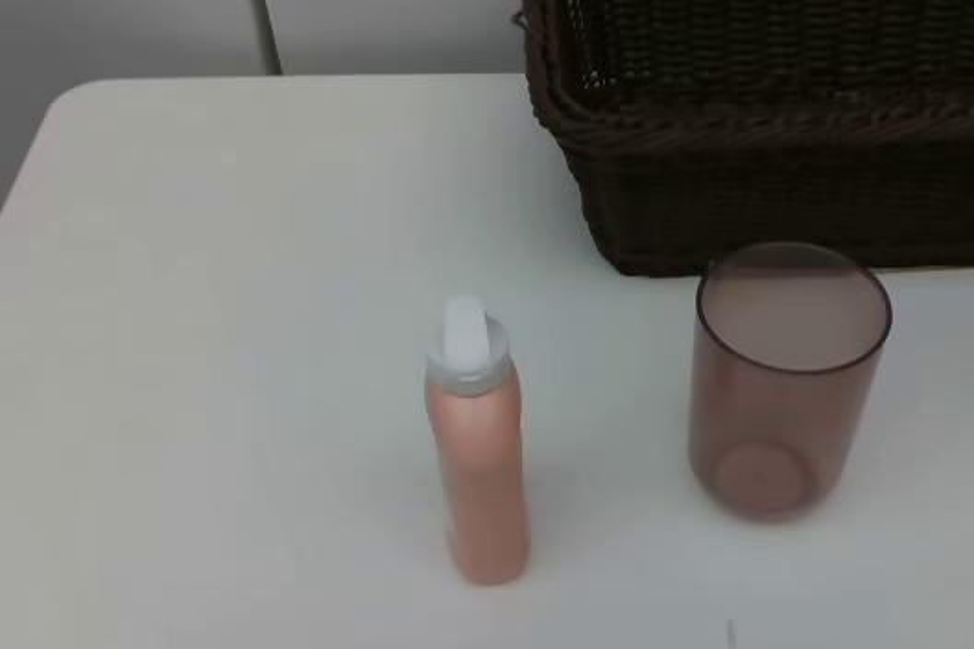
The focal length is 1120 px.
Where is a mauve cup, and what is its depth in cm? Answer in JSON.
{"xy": [794, 319], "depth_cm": 43.9}
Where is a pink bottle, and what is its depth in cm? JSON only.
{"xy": [473, 386], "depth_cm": 37.1}
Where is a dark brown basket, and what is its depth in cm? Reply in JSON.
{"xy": [882, 117], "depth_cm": 46.7}
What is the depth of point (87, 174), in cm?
60.8
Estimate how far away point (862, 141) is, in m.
0.465
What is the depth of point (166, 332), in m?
0.531
